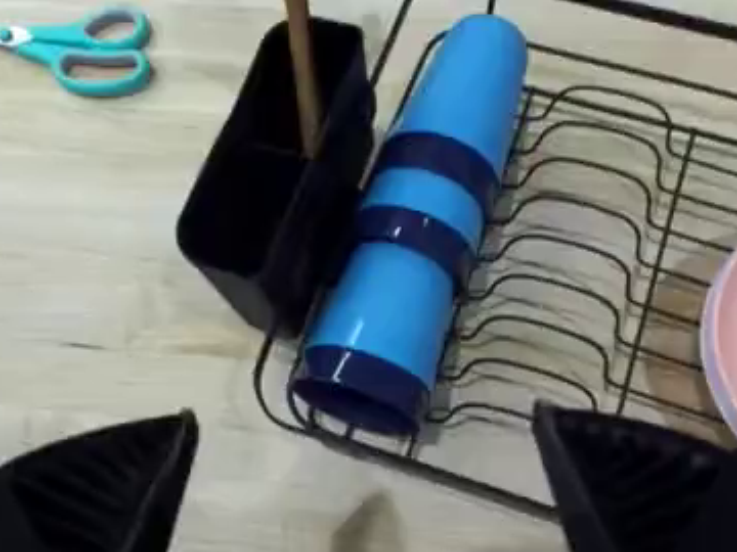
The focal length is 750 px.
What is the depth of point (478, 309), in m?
0.484
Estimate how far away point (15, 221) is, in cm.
53.0
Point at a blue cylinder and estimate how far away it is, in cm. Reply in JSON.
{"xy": [371, 362], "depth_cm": 38.1}
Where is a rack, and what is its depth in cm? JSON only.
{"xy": [654, 172], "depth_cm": 50.6}
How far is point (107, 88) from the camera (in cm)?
54.9
